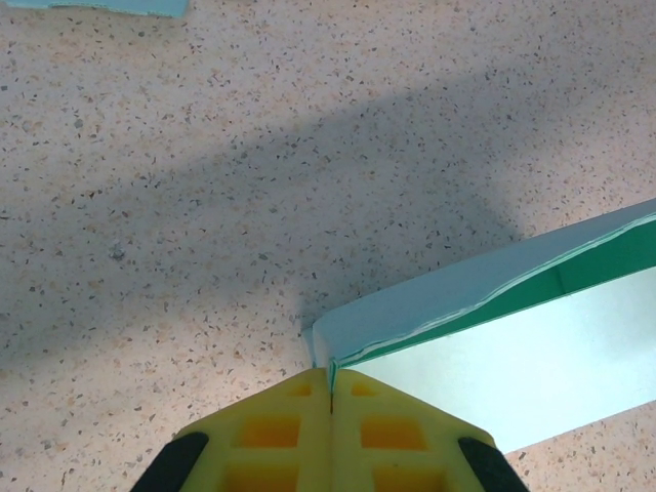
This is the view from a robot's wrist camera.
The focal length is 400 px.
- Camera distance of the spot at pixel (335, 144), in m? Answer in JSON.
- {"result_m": 0.236}
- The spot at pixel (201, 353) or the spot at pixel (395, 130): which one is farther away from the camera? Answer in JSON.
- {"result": "spot at pixel (395, 130)"}
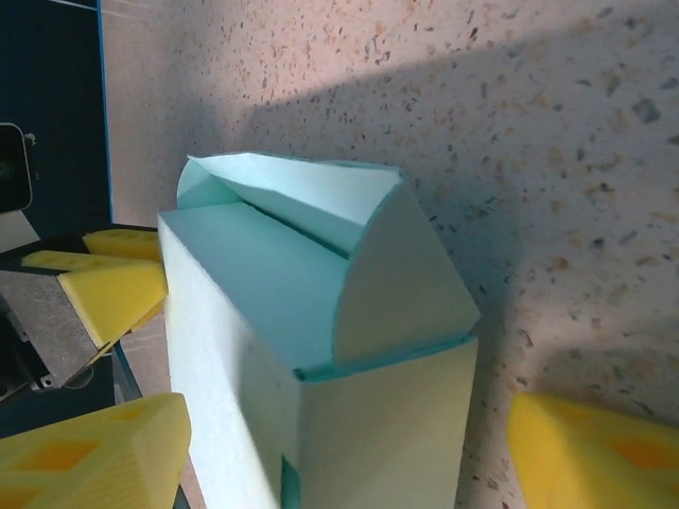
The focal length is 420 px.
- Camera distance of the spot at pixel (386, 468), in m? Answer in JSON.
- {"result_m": 0.084}
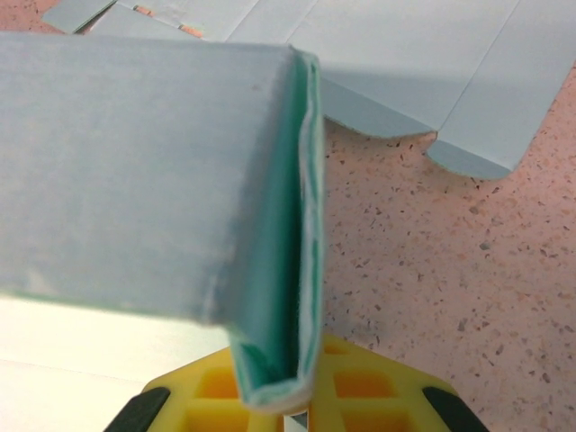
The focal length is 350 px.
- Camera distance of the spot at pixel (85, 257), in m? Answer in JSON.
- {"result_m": 0.060}
